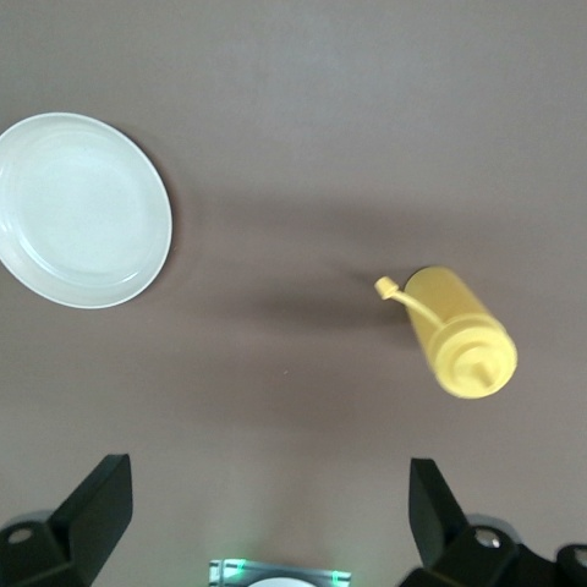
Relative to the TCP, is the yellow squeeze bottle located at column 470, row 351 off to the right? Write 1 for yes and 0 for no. 1
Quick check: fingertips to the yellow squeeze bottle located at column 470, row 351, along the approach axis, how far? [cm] 18.7 centimeters.
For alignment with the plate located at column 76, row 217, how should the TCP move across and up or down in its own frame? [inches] Left: 9.0 inches; up: 4.1 inches.
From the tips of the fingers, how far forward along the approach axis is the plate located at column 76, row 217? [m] 0.350 meters.
